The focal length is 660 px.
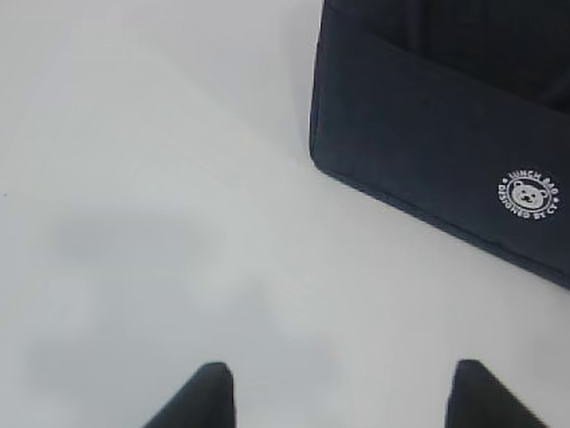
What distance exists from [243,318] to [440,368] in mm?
119

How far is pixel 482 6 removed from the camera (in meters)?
0.326

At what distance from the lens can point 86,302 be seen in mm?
400

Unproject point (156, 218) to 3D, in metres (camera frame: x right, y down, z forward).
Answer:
(-0.084, 0.003, 0.441)

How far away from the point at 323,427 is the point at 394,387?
0.046 metres

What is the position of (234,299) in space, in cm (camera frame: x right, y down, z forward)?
(-3.1, 5.2, 40.1)

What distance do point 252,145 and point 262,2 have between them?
0.174 meters

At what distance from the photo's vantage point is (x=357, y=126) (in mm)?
413

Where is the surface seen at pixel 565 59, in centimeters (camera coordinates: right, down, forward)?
(13.4, -7.4, 31.2)

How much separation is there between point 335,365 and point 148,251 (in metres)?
0.141

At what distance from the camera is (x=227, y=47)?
0.551 metres

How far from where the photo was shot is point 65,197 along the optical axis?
0.451m

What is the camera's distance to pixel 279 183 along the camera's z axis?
45.9 cm

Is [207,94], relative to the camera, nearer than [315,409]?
No

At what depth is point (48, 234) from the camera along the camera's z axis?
432 mm

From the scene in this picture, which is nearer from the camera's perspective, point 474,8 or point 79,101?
point 474,8

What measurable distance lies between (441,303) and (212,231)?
6.06 inches

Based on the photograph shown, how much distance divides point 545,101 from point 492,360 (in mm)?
149

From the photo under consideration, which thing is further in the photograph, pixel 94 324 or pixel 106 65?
pixel 106 65

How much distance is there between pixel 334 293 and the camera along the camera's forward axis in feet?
1.324

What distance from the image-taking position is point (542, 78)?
324 millimetres
